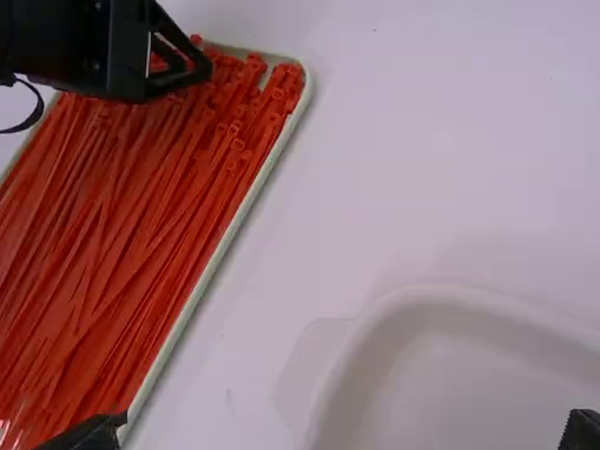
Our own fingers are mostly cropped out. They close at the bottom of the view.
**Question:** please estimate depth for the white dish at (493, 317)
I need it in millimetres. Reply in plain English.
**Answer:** The camera is 231 millimetres from the white dish at (493, 317).

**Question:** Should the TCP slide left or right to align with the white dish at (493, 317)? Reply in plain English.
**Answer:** Right.

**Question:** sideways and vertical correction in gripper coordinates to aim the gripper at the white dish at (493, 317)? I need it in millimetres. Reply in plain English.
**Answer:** To center the white dish at (493, 317) on the tool axis, the gripper moves 75 millimetres to the right and 50 millimetres down.

